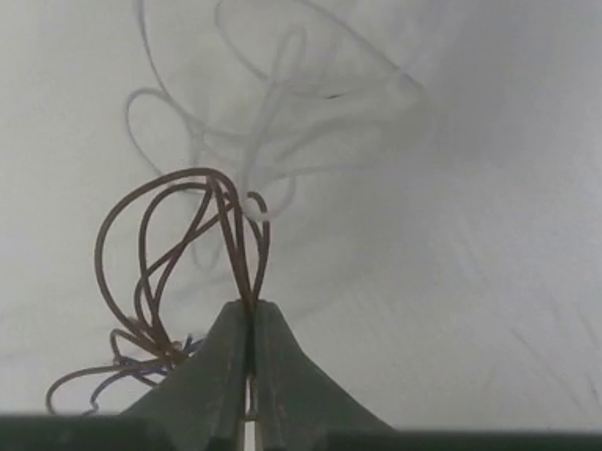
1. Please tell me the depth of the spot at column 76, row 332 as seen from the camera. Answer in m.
0.29
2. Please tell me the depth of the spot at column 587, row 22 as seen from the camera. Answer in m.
0.18
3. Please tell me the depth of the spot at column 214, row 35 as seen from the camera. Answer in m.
0.21
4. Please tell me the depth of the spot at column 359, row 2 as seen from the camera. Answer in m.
0.19
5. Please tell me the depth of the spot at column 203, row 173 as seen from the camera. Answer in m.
0.23
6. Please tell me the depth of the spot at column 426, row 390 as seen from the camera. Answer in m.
0.24
